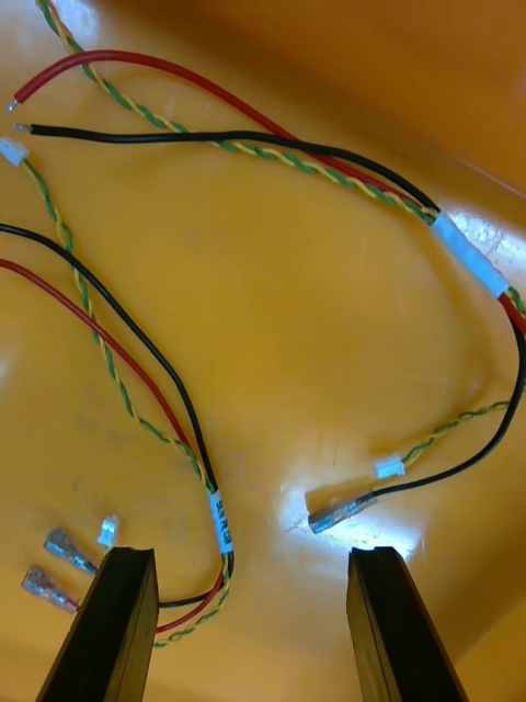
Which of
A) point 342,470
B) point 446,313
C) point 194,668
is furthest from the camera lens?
point 194,668

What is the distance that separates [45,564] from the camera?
0.15 meters

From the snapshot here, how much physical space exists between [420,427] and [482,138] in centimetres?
7.9

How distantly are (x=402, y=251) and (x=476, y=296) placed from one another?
0.080 ft

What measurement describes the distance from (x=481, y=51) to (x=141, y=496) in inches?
5.94

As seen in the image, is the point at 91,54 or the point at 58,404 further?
the point at 58,404

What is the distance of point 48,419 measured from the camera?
0.13 meters

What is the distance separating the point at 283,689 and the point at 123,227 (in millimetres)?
197

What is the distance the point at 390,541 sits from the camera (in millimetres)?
150

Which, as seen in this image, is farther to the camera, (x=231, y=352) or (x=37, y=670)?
(x=37, y=670)

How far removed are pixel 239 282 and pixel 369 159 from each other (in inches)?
1.70

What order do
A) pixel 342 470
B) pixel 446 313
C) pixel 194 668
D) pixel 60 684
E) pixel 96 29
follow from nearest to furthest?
pixel 60 684
pixel 96 29
pixel 446 313
pixel 342 470
pixel 194 668

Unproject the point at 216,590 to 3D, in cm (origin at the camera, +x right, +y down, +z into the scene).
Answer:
(-1.4, 8.8, 15.7)

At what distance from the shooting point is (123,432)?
13.3 centimetres

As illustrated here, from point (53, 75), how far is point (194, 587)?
16.4 cm

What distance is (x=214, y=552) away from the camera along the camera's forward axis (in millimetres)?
152

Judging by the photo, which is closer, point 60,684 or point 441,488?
point 60,684

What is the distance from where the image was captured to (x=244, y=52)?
0.307 ft

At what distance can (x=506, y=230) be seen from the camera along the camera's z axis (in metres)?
0.11

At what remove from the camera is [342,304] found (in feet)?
0.38

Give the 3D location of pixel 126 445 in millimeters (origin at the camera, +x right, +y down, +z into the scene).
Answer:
(-40, 30, 135)

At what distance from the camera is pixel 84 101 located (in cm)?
9.7

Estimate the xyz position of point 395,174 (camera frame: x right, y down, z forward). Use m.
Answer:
(0.032, -0.040, 0.099)
